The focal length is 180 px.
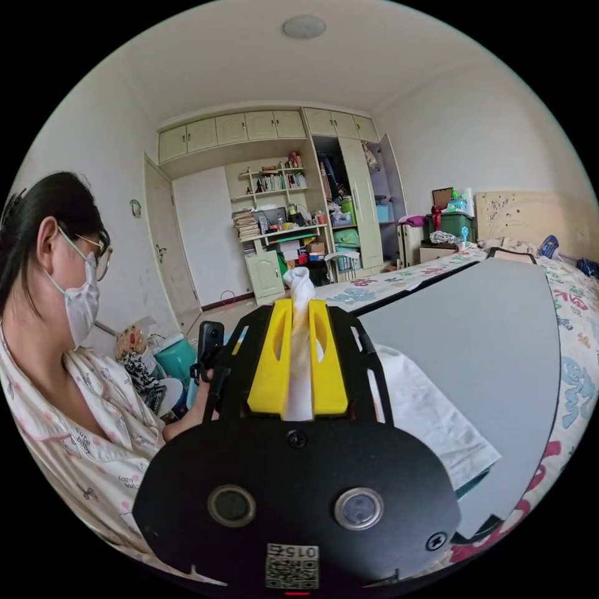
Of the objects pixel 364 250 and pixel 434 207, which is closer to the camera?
pixel 434 207

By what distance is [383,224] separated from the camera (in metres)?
4.358

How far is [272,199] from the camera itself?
4.177 metres

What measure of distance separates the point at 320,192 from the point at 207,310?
4.288 m

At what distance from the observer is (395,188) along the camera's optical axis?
3.656 metres

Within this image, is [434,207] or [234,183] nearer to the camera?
[434,207]

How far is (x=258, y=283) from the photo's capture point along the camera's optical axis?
159.10 inches

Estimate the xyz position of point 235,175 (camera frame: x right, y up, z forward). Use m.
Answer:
(-1.672, 3.305, 3.843)

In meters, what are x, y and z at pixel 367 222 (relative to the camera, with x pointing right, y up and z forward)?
(1.707, 1.952, 4.016)

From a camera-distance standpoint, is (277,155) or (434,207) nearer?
(434,207)

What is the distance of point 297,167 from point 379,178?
2.221 m

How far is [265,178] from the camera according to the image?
12.730 feet

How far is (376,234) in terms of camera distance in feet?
13.666

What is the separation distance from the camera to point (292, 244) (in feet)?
14.106

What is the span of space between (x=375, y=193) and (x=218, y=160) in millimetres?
4188

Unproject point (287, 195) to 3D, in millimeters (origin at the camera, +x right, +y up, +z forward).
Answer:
(-319, 2710, 4138)

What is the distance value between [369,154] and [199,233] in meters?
4.928

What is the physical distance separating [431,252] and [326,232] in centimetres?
234.7

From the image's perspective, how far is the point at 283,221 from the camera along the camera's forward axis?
420.9 centimetres

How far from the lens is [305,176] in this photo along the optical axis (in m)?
3.925

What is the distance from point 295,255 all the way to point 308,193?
5.477 feet
